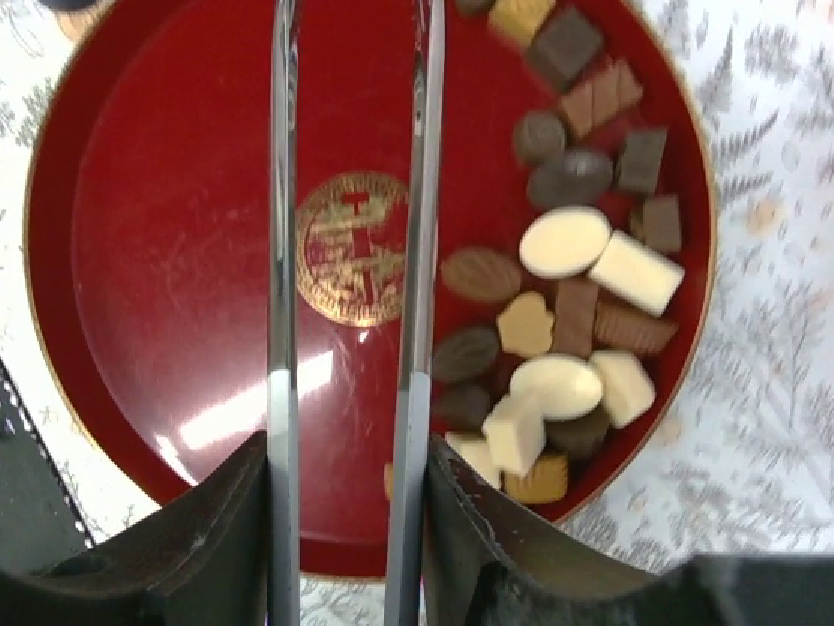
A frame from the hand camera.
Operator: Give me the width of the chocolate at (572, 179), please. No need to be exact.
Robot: 2 cm
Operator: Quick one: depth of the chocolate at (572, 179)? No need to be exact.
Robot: 28 cm
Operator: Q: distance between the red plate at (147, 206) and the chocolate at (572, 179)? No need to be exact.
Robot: 19 cm
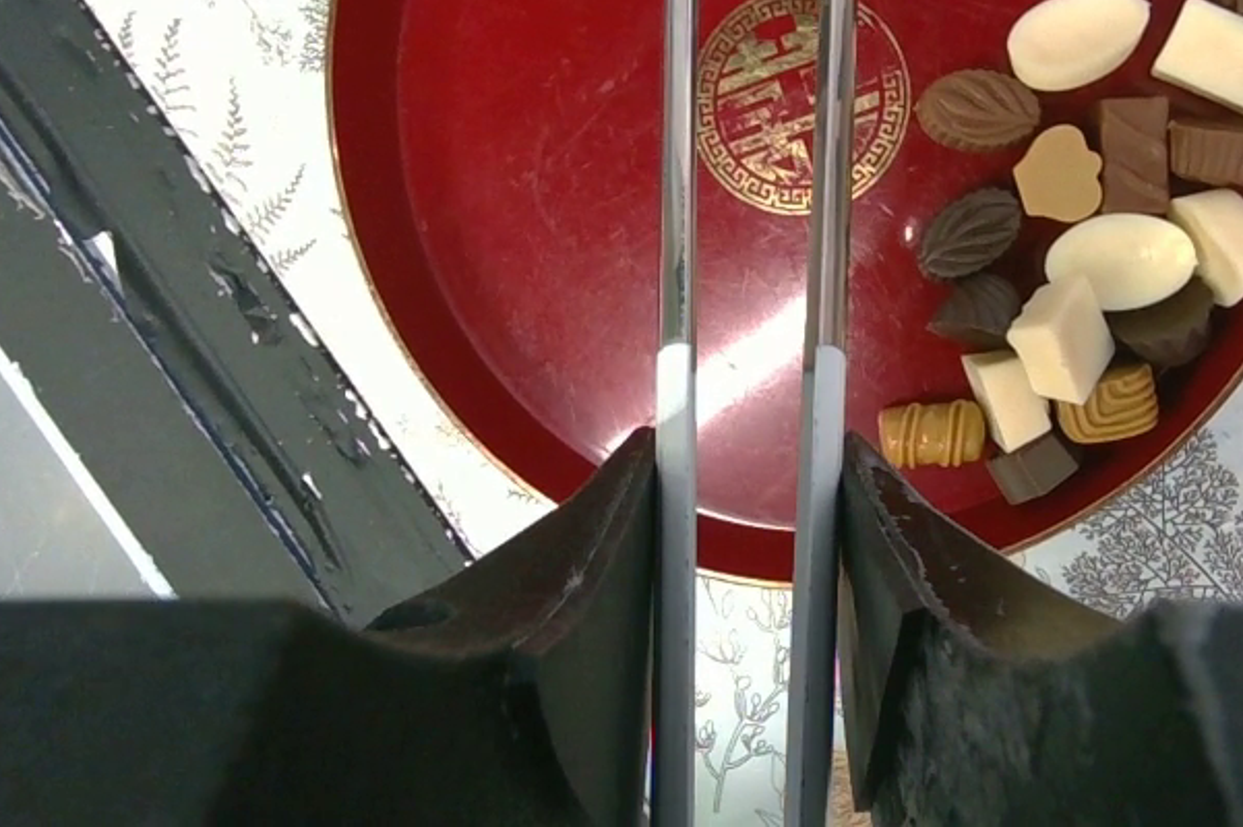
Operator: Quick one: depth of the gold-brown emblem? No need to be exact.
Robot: 28 cm
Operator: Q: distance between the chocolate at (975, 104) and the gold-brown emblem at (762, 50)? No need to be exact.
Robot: 7 cm
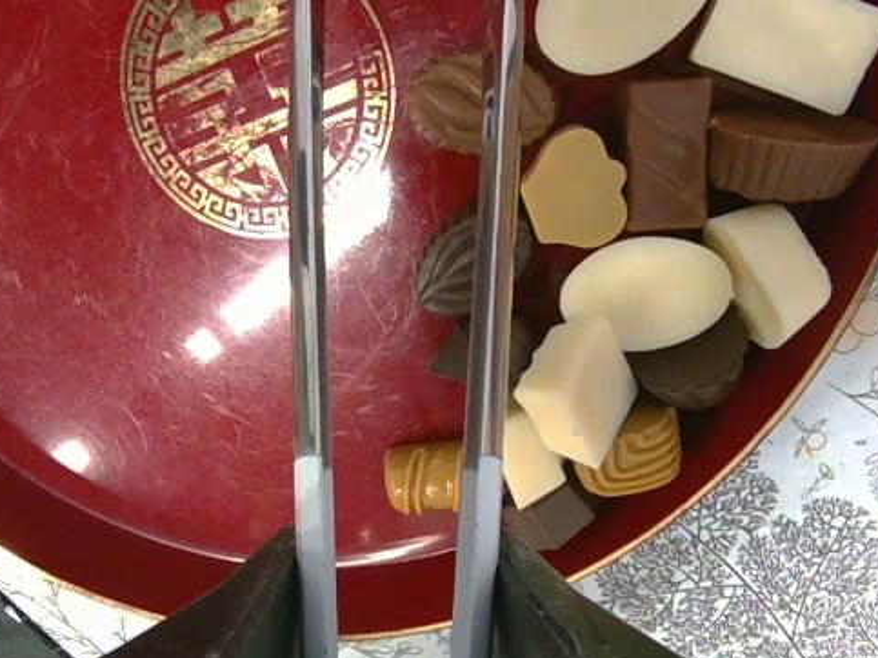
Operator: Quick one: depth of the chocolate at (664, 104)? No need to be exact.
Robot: 17 cm
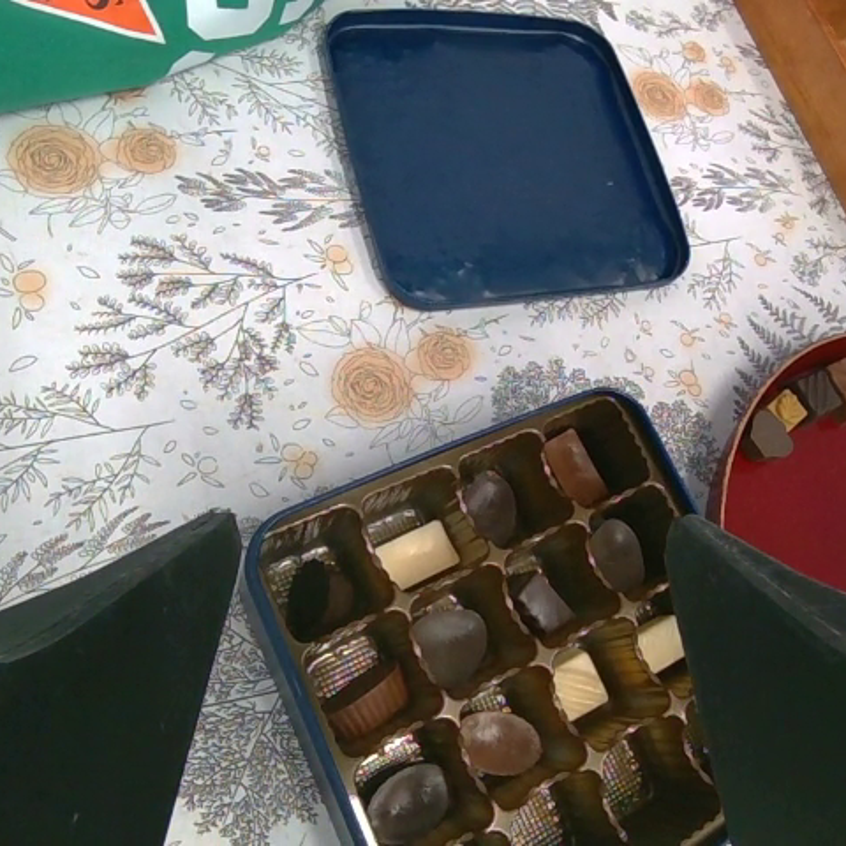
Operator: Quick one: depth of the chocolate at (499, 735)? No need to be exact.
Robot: 31 cm
